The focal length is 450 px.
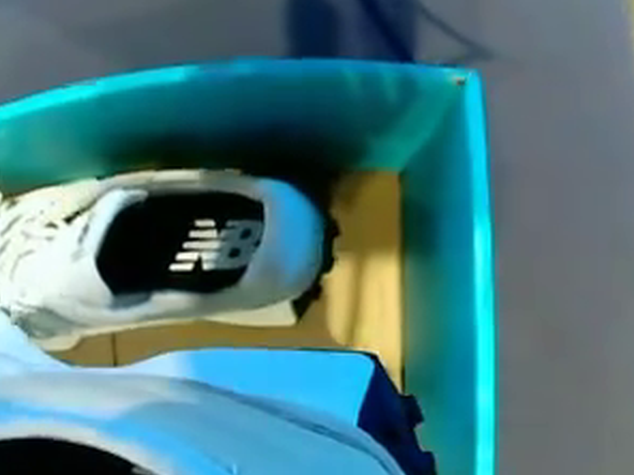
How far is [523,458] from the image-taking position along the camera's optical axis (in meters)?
0.299

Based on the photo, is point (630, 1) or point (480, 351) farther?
point (630, 1)

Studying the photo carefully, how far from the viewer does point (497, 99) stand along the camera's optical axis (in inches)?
13.15

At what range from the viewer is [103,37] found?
1.102 feet

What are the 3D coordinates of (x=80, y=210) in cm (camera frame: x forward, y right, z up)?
(21.3, -12.4, 2.0)

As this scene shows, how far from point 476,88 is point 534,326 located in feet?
0.688

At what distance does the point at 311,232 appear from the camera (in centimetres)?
21.2

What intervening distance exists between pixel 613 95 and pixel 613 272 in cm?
17.0

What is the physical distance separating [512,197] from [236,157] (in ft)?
0.669

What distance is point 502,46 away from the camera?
0.341 metres

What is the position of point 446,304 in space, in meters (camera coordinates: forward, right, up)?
(0.214, 0.063, -0.033)

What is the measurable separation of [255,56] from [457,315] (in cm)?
25.2

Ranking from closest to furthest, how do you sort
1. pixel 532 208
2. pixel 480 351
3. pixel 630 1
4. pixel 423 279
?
pixel 480 351
pixel 423 279
pixel 532 208
pixel 630 1

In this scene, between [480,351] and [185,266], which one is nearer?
[480,351]

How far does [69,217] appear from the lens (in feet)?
0.716

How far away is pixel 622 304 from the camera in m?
0.316

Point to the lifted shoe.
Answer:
[245,454]

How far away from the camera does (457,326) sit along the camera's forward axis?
196mm
